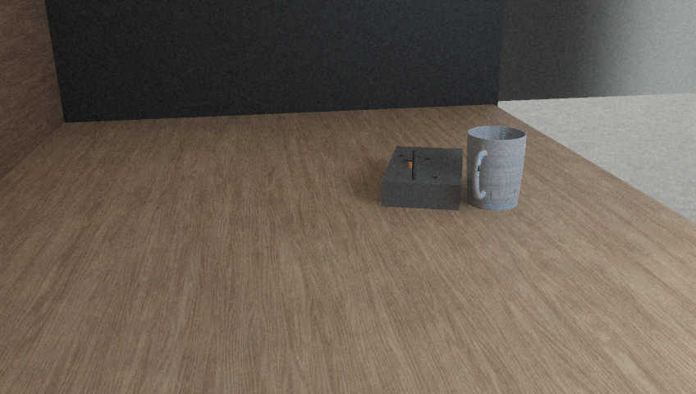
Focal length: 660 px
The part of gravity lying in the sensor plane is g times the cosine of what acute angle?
Approx. 20 deg
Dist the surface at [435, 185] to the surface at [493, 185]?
Approx. 3.6 inches
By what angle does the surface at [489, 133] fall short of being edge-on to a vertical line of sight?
Approx. 0 deg
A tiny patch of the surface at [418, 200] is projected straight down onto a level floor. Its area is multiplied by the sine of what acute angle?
Approx. 0 deg
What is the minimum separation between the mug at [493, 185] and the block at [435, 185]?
Approx. 0.4 inches
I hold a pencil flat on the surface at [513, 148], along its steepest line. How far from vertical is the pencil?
Approx. 1 deg
